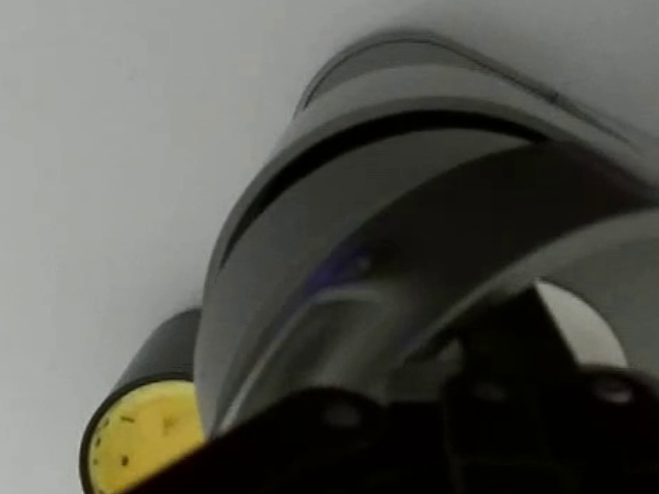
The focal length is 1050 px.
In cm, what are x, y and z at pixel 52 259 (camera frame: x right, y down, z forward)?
(-14.3, 0.7, 53.8)

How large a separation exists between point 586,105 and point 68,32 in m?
0.252

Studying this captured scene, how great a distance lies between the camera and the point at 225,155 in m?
0.519

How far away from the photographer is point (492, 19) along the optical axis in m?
0.496

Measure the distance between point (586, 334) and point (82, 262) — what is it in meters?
0.379

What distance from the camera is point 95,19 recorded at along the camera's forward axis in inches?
19.90

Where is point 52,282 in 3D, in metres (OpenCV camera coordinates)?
(-0.143, 0.018, 0.541)

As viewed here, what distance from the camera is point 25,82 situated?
0.515 meters

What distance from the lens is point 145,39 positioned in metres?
0.507

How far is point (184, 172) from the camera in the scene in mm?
523

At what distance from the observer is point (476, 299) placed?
0.519ft

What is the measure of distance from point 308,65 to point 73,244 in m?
0.151

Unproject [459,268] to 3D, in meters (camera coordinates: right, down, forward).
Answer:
(0.021, 0.003, 0.169)

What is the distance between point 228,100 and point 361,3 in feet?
0.261

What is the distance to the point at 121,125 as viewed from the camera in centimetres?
51.8

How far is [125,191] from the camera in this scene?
0.527 meters

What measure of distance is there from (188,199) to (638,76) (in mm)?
226
